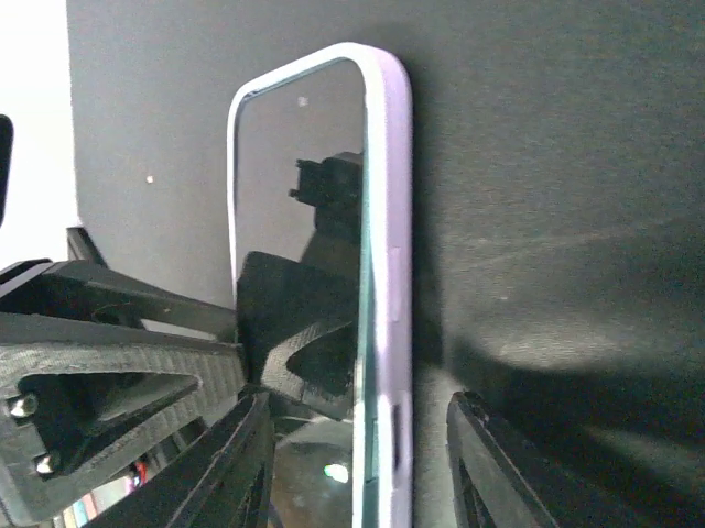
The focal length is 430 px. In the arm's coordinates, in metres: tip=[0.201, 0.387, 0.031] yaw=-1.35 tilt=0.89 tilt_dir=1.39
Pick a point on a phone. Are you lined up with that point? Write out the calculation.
Phone: at (320, 127)
Where the gripper would land if it went straight down: (392, 399)
Error right in the image ≈ -0.032 m
Error up in the image ≈ 0.067 m
Image right, in the arm's axes = (cos(yaw), sin(yaw)) = (cos(-1.35), sin(-1.35)) = (0.219, -0.976)
Image up, in the arm's axes = (-sin(yaw), cos(yaw)) = (0.976, 0.219)
Move = error right * image right + error up * image up = -0.032 * (0.219, -0.976) + 0.067 * (0.976, 0.219) = (0.058, 0.046) m
Goal = tip + move = (0.201, 0.387) + (0.058, 0.046) = (0.259, 0.433) m
Length of the move = sqrt(0.058^2 + 0.046^2) = 0.074 m
Lined up (within 0.02 m)? 0.074 >= 0.02, so no
